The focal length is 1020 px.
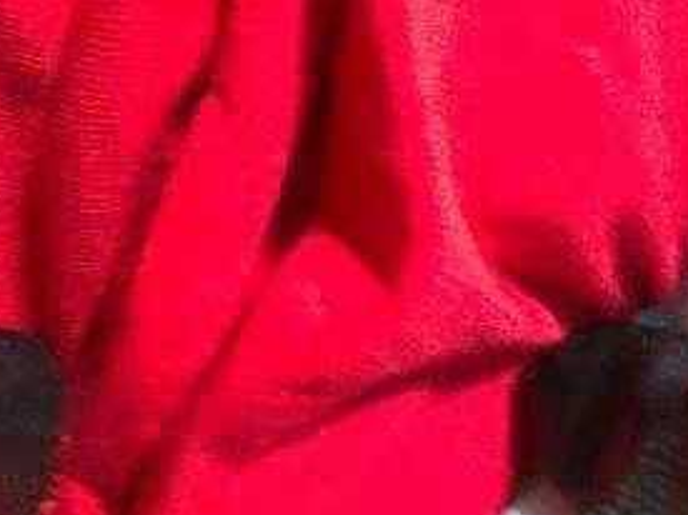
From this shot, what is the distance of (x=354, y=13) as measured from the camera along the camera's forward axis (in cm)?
8.7

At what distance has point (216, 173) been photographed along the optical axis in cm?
9.0

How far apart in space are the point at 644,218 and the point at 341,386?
30mm

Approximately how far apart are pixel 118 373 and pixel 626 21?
0.05m

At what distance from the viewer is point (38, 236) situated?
9.4cm

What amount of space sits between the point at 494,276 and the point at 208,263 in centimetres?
2.6

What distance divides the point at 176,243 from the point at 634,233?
0.04 meters

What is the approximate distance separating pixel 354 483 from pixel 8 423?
0.03m

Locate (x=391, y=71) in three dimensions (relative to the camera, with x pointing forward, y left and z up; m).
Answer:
(0.086, -0.004, 0.015)

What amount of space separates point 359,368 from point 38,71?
40 millimetres

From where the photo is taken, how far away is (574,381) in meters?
0.10

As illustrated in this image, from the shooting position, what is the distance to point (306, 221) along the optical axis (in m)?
0.10

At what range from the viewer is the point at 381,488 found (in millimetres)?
96

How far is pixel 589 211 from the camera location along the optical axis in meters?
0.09

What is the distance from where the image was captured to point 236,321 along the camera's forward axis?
0.09 meters

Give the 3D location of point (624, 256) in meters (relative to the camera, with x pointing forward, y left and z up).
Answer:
(0.094, -0.025, 0.000)

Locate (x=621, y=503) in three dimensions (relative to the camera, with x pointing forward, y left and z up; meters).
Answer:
(0.093, -0.025, -0.022)

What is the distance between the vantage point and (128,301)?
92mm
